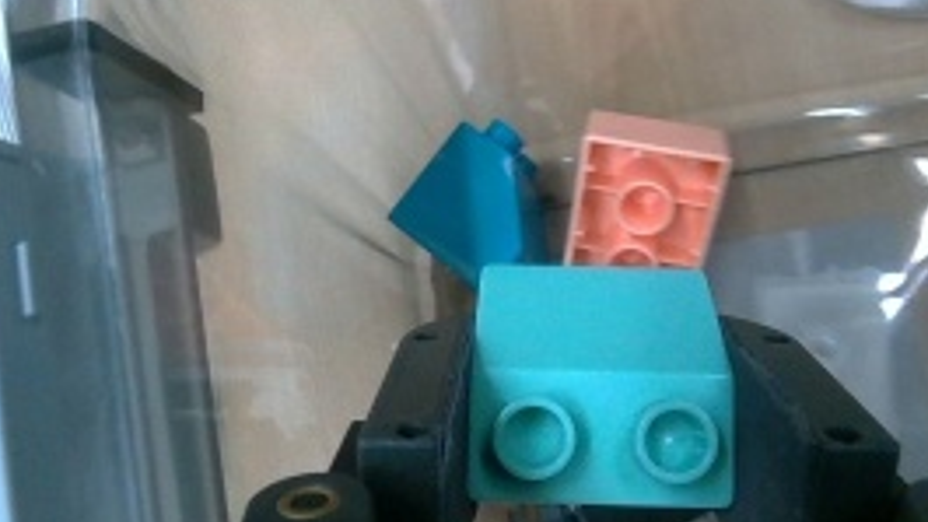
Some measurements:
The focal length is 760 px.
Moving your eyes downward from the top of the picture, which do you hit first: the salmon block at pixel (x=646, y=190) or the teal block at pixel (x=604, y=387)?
the salmon block

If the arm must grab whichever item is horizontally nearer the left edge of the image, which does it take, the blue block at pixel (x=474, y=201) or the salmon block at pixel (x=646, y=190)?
the blue block

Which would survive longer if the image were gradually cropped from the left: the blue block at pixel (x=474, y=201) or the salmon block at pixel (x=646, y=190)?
the salmon block

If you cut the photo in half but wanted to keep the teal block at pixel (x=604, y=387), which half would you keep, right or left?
right

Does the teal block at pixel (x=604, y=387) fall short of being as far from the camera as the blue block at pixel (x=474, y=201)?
yes

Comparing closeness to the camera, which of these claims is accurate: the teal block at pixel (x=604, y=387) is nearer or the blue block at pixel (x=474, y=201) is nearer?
the teal block is nearer

